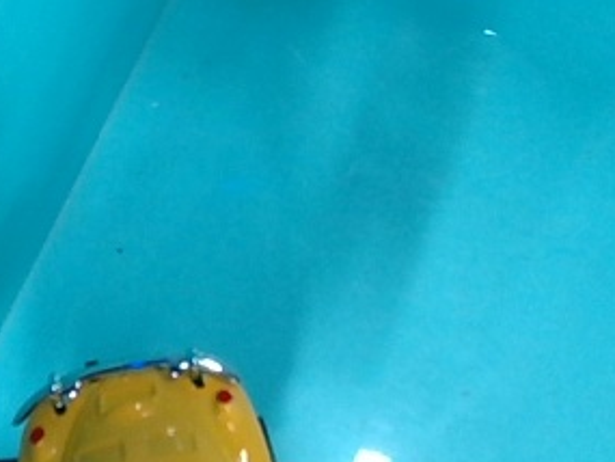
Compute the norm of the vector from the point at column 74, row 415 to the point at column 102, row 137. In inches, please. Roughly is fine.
That's roughly 3 inches.
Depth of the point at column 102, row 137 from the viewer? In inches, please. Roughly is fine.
That's 8 inches.
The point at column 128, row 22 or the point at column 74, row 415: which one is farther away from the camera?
Looks like the point at column 128, row 22.
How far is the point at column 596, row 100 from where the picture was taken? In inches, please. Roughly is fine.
Estimated at 8 inches.
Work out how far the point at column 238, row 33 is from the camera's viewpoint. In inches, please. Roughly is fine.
8 inches from the camera.
